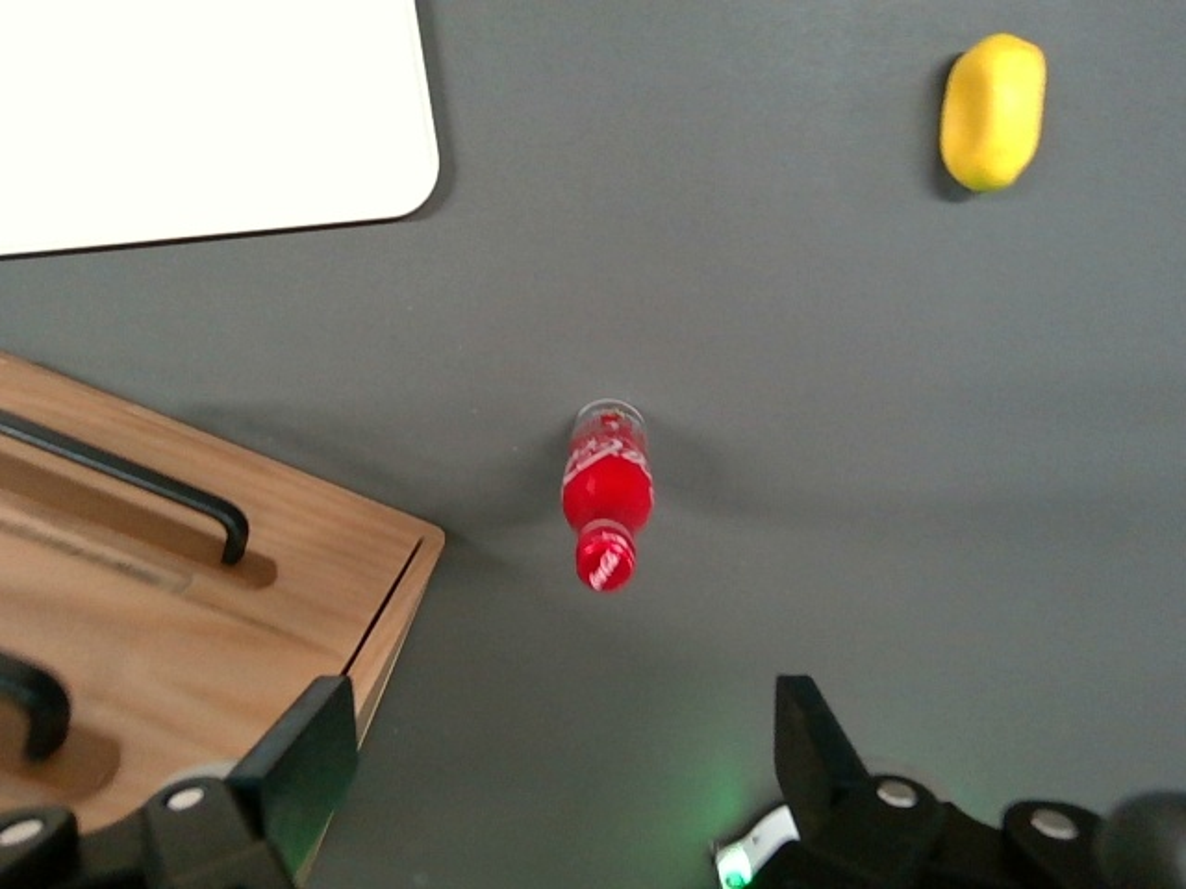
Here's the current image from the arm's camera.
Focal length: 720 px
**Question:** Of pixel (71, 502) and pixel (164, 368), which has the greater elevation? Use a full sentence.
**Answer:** Of pixel (71, 502) and pixel (164, 368), pixel (71, 502) is higher.

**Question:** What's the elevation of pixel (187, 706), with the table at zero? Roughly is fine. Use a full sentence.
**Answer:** Pixel (187, 706) is 0.23 m above the table.

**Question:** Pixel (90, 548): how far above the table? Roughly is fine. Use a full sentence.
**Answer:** Measured up from the table, pixel (90, 548) is at 0.16 m.

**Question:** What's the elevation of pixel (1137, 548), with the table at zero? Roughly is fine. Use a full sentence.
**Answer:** Relative to the table, the height of pixel (1137, 548) is 0.00 m.

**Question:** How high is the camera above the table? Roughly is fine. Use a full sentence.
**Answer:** The lens's height over the table is 0.48 m.

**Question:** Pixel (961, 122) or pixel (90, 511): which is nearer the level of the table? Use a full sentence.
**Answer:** The one that's lower is pixel (961, 122).

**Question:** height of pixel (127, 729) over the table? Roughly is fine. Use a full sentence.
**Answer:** Relative to the table, the height of pixel (127, 729) is 0.25 m.

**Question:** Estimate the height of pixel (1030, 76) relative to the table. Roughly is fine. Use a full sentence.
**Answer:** Measured up from the table, pixel (1030, 76) is at 0.04 m.

